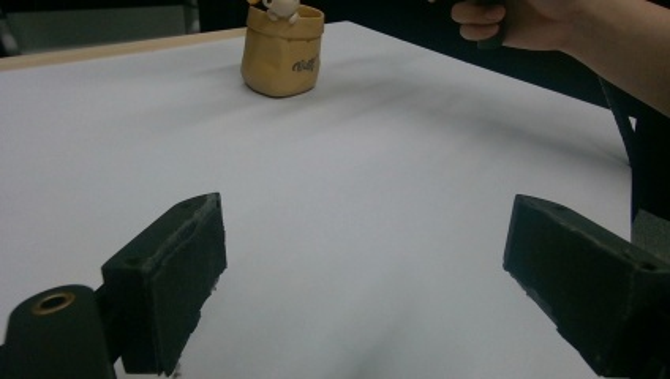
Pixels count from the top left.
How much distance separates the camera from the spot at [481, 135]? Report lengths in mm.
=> I'd estimate 365 mm.
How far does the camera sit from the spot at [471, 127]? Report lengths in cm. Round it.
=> About 38 cm from the camera.
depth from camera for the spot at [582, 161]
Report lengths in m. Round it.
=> Around 0.35 m.
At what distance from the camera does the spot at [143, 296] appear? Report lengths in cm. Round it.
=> The camera is 6 cm from the spot at [143, 296].
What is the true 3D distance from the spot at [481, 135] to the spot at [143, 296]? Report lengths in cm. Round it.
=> That's roughly 37 cm.
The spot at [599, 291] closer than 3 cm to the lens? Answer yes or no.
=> No.
